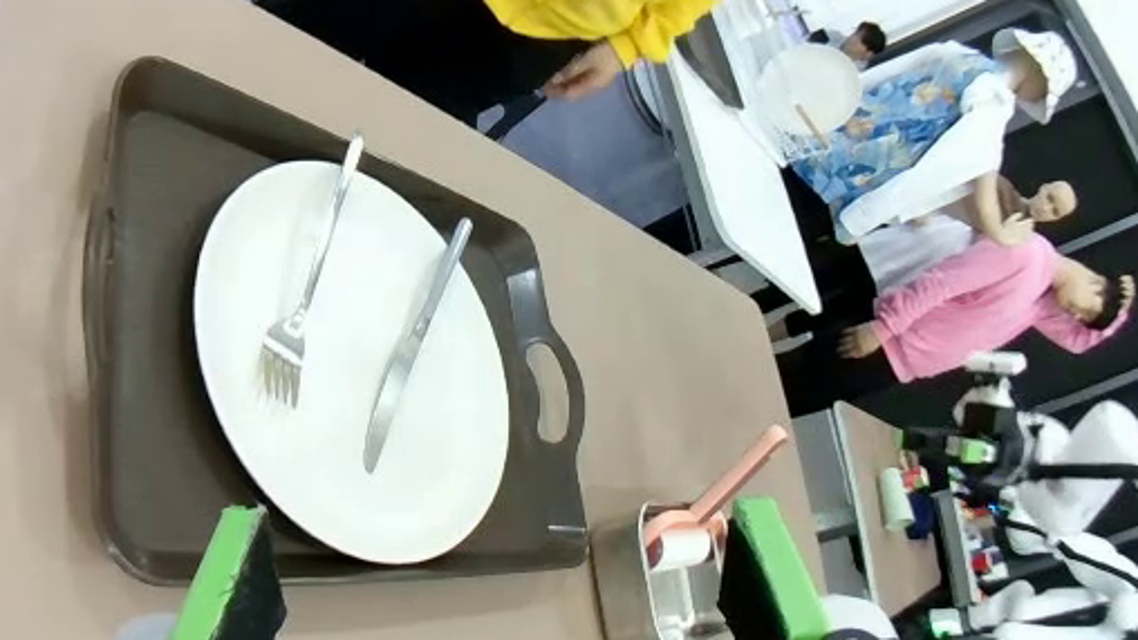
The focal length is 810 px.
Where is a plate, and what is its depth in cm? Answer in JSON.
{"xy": [408, 511], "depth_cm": 47.6}
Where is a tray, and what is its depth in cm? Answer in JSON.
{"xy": [189, 135], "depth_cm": 45.6}
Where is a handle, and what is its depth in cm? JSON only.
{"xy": [352, 151], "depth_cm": 51.3}
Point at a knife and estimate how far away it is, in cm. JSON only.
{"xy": [404, 359], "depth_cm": 52.2}
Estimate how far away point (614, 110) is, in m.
3.424
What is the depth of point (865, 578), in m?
1.909
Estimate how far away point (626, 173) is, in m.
3.260
